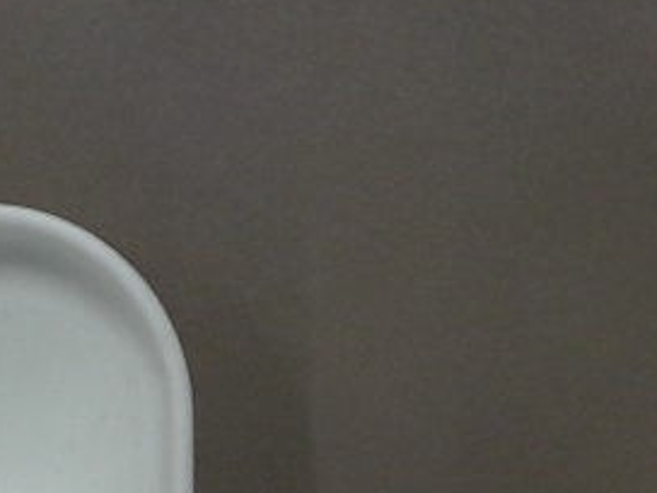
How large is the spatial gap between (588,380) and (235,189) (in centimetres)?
6.7

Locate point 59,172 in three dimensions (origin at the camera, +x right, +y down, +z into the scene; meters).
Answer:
(-0.047, -0.013, 0.194)

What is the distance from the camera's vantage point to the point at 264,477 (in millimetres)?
197

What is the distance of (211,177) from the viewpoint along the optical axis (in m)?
0.195

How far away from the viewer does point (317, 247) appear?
0.196 m

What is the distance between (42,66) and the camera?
193 mm

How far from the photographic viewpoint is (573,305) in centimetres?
19.8

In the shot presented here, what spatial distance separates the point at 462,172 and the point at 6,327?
0.273 ft

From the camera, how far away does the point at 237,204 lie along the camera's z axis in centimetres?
19.5

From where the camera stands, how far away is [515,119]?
197 mm

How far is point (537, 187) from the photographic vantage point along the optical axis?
197 millimetres

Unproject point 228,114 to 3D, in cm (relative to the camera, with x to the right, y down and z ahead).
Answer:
(-1.7, -2.3, 19.4)

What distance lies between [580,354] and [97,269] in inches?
3.26

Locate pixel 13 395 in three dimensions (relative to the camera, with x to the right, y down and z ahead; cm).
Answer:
(-5.4, 2.6, 19.2)

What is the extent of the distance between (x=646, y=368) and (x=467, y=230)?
0.037 metres

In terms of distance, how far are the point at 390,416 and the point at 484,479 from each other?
1.9cm

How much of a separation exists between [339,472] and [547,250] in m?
0.052

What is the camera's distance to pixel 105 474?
19.3cm
